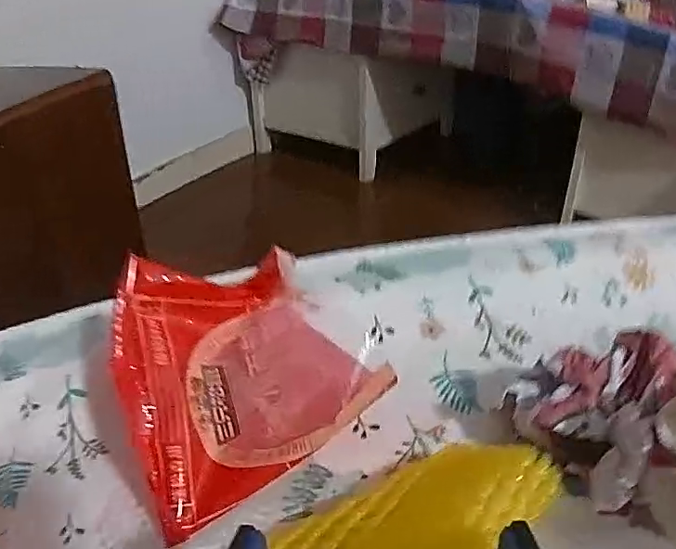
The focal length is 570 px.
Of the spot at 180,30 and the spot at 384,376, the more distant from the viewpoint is the spot at 180,30.
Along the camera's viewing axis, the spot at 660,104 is 889 millimeters out.
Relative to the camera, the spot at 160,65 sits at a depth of 1281 millimeters.
